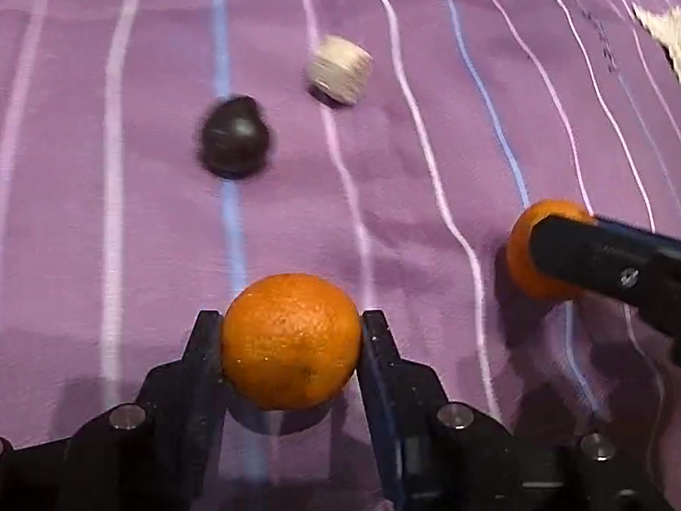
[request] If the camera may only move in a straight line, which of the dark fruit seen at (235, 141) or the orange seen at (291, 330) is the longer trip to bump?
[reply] the dark fruit
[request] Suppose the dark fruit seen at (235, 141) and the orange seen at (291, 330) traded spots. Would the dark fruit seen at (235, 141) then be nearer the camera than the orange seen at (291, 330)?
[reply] yes
